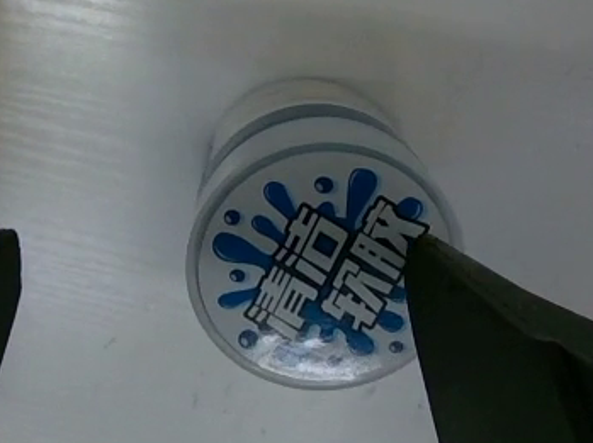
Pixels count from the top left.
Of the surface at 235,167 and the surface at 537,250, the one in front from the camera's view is the surface at 235,167.
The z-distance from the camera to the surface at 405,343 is 16.6 centimeters.
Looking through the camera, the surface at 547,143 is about 21.8 centimeters away.
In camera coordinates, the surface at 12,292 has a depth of 14.4 centimeters.
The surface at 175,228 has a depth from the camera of 22.3 centimeters.
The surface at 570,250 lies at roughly 23.3 centimeters from the camera.
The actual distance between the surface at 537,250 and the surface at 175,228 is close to 12.2 centimeters.
